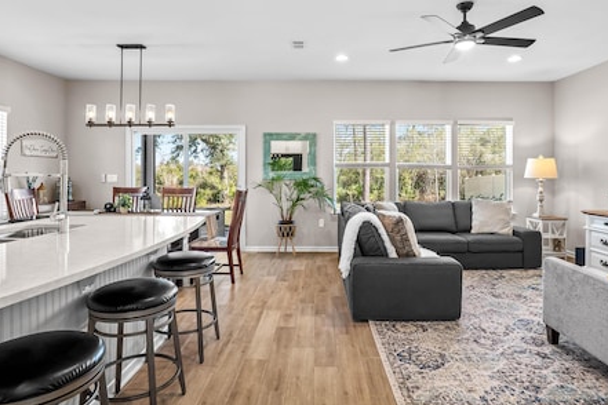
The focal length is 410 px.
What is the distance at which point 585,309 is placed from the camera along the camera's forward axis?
2331mm

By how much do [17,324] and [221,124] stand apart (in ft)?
16.3

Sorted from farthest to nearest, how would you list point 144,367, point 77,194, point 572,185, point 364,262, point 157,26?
point 77,194 → point 572,185 → point 157,26 → point 364,262 → point 144,367

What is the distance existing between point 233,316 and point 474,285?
8.34 feet

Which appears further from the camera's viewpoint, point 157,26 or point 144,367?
point 157,26

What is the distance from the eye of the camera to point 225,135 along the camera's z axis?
6.42 m

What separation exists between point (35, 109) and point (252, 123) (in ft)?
9.62

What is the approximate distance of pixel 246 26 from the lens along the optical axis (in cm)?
400

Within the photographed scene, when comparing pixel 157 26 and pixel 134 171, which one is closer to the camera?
pixel 157 26

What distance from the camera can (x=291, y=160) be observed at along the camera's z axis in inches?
248

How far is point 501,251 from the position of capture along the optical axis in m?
4.91

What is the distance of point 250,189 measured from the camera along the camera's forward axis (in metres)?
6.38

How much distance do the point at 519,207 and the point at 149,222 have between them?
18.2ft

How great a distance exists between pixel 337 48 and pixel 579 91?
3.63m

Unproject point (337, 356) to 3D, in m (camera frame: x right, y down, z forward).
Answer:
(0.23, 1.02, 2.74)

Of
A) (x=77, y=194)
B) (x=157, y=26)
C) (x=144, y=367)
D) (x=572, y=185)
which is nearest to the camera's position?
(x=144, y=367)

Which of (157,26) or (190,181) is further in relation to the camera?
(190,181)

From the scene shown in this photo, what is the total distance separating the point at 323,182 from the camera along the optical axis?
6.29 m

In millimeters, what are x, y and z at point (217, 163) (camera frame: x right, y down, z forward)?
(-1329, -624, 6447)

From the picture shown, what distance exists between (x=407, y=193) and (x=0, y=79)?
5.61 m

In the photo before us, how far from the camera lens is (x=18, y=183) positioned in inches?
223

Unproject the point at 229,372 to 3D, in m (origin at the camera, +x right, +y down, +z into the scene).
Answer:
(-0.44, 1.04, 2.58)

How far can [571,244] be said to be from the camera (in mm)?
5646
